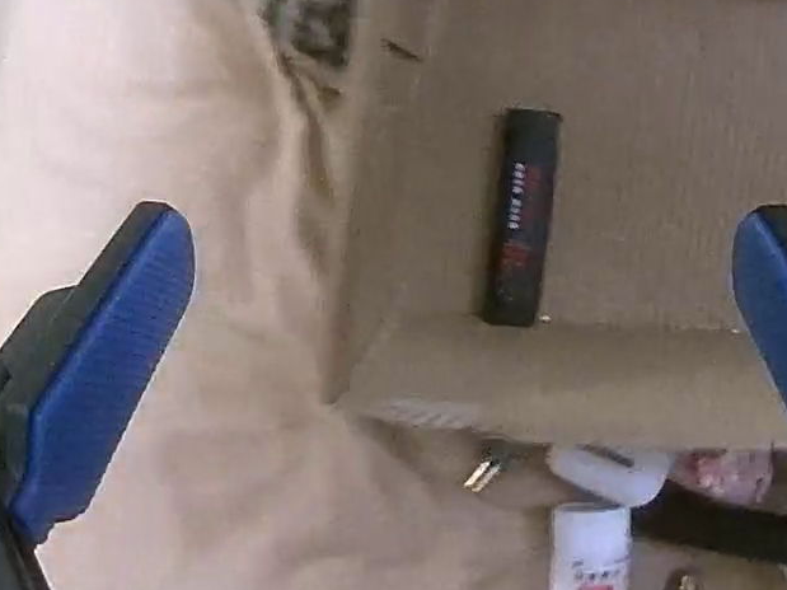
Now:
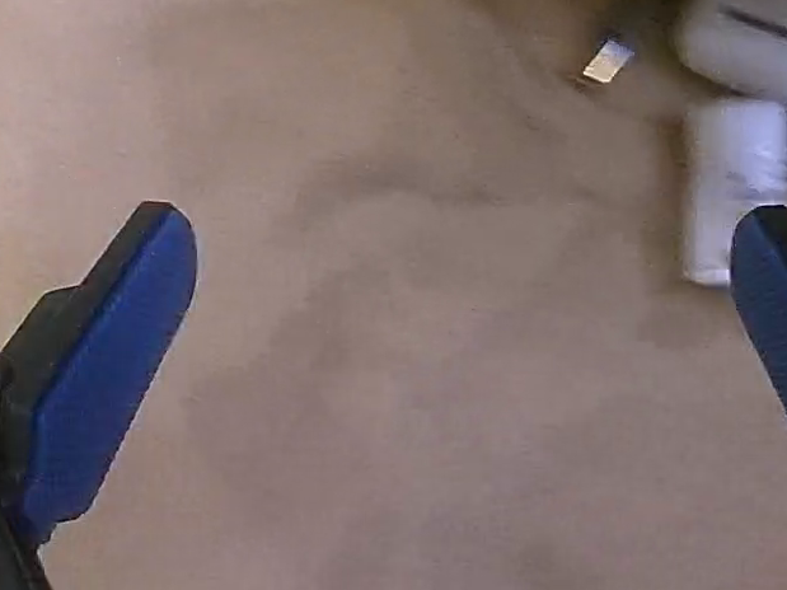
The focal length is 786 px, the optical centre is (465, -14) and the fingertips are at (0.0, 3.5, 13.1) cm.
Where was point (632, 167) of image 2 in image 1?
[509, 542]
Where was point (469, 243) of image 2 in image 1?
out of view
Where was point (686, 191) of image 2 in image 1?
[548, 565]
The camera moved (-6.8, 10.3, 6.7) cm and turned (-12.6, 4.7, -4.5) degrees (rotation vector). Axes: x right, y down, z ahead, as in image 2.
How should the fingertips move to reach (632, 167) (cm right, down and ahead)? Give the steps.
Same point in image 1: (509, 542)
Lens distortion: noticeable, but triangulation still works here
Without the rotation = (509, 542) rotated by (12.6, -4.7, 4.5) degrees = (410, 314)
Disparity in x = 410 - 632 = -222 px
Pixels from centre = 410 - 465 = -55 px
Depth = (focal length * move right - pixels from centre * move ahead) / disparity = (786 * (-6.8) - (-55) * 6.7) / (-222) = (-5344.8 - (-368.5)) / (-222) = -4976.3 / (-222) = 22.4 cm
Right of the camera ~ 4.9 cm
Down from the camera ~ 5.3 cm
Offset = (right, down, depth) - fingertips = (4.9, 5.3, 22.4) - (0.0, 3.5, 13.1) = (4.9, 1.8, 9.3) cm
Would closing now pinch that exact spot? no
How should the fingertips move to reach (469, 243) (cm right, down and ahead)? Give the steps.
Same point in image 1: out of view, so can't triangulate
Depth by eye ~ 20.9 cm
Right of the camera ~ 0.1 cm
Down from the camera ~ 7.1 cm
Offset = (right, down, depth) - fingertips = (0.1, 7.1, 20.9) - (0.0, 3.5, 13.1) = (0.1, 3.6, 7.8) cm
Would closing now pinch that exact spot? no
